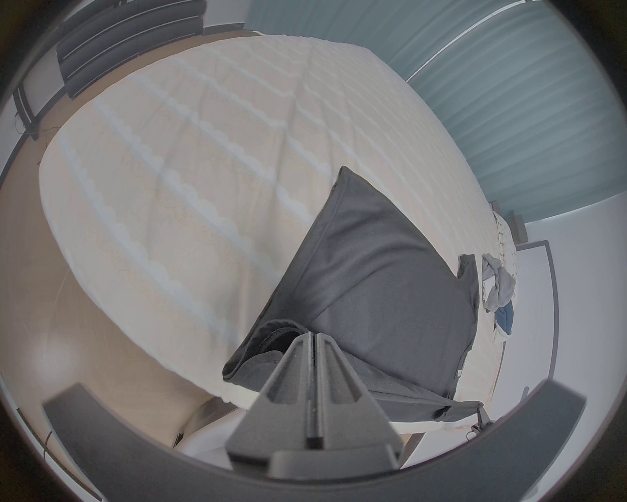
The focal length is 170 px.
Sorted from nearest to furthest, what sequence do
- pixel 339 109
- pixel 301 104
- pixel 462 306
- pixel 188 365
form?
pixel 188 365
pixel 301 104
pixel 339 109
pixel 462 306

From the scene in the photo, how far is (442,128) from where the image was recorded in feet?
2.323

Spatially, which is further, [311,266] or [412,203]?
[412,203]

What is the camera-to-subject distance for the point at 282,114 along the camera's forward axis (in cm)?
21.6

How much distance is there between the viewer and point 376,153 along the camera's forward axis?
0.295 metres

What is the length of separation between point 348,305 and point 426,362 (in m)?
0.235

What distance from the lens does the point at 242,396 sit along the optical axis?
0.437 feet

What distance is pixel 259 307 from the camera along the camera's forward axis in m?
0.160

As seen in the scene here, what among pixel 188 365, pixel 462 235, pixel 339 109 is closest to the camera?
pixel 188 365

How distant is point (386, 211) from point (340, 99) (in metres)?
0.280

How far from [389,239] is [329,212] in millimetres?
107

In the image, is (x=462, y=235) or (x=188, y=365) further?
(x=462, y=235)

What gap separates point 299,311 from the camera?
0.543ft

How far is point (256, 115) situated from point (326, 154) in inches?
4.71

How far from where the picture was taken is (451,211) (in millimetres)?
421

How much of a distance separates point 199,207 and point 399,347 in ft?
1.056

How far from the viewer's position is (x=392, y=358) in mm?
212

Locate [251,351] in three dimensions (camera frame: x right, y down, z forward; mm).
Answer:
(-50, 82, 123)

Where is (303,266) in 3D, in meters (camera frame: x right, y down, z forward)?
(-0.010, 0.017, 0.184)

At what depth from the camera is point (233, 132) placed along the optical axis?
7.05 inches

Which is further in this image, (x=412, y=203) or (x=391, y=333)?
(x=412, y=203)

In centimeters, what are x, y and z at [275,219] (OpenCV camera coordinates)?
(-4.1, -3.5, 18.5)

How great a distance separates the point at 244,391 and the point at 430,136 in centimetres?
88.7
